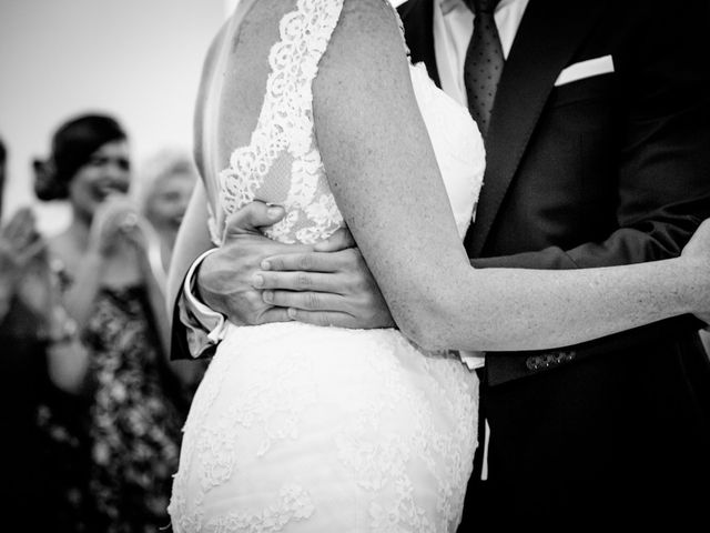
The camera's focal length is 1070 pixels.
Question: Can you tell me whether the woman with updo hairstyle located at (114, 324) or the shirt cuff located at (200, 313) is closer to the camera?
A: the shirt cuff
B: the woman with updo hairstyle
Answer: A

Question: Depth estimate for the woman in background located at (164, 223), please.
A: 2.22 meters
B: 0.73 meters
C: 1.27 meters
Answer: A

